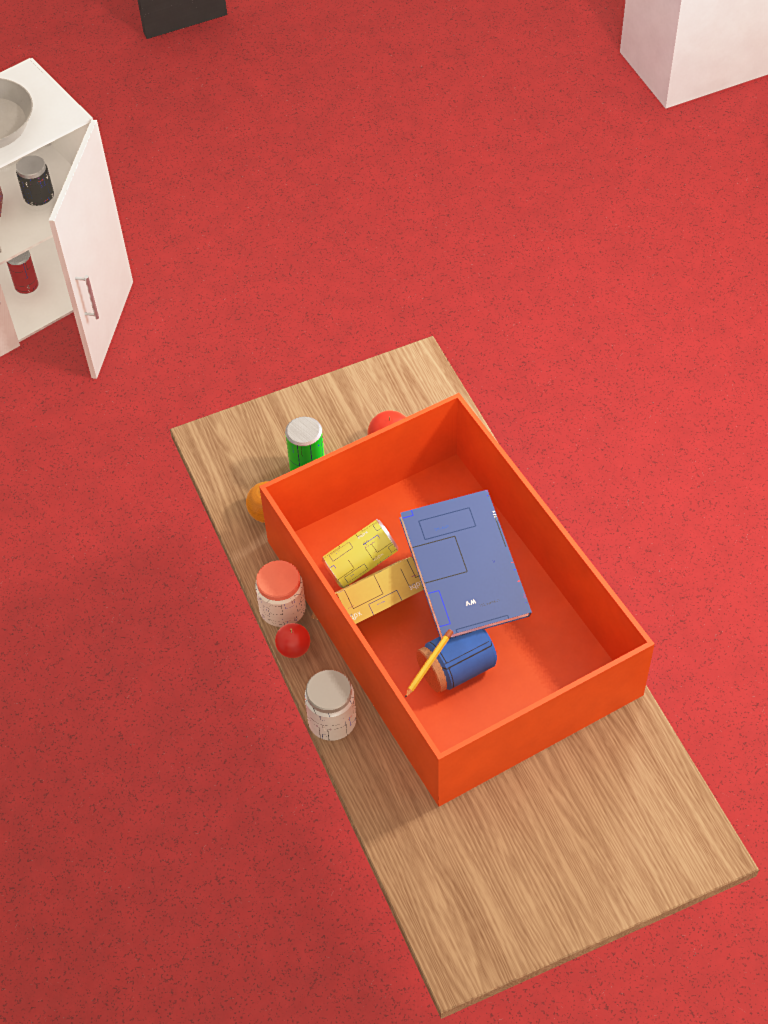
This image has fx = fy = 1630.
Say the depth of the can at (360, 553). 2.79 metres
I'd like the distance from the camera to the jar at (280, 593). 2.75 metres
Give the depth of point (639, 876) relative to the camera. 2.55 metres
Estimate the distance from the camera to point (223, 173). 4.71 metres
Let me know the depth of point (310, 595). 2.80 metres
Point (373, 639) — depth? 2.80 metres
